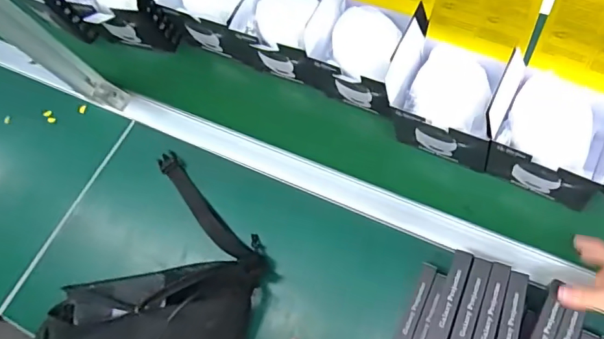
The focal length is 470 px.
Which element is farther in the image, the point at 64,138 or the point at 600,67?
the point at 64,138

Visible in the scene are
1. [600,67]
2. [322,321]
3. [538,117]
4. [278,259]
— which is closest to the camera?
[600,67]

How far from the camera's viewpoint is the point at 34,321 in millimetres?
806

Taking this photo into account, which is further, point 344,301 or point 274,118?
point 274,118

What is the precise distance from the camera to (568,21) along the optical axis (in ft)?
1.762

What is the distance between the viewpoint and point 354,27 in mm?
697

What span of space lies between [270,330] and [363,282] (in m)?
0.148

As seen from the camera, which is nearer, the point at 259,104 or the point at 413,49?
the point at 413,49

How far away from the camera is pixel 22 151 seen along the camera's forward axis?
39.72 inches

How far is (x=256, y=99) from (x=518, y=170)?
1.818 feet

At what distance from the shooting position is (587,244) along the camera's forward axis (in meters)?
0.516

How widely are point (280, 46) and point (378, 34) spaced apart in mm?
149

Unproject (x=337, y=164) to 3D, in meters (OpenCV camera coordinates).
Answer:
(0.080, -0.012, 1.011)

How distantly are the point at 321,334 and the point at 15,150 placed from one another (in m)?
0.704

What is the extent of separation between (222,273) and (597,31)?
0.594m

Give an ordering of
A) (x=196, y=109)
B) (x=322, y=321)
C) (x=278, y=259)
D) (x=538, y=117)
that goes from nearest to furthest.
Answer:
1. (x=538, y=117)
2. (x=322, y=321)
3. (x=278, y=259)
4. (x=196, y=109)

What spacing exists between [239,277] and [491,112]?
0.415 m

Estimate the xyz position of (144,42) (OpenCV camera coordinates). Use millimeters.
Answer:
(-264, -222, 857)

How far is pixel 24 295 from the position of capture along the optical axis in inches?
31.83

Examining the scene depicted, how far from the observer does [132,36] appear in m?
0.875

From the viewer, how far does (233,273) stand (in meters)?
0.683

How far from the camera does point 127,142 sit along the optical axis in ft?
2.807

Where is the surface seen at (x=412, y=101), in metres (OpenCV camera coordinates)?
(0.158, -0.096, 0.636)
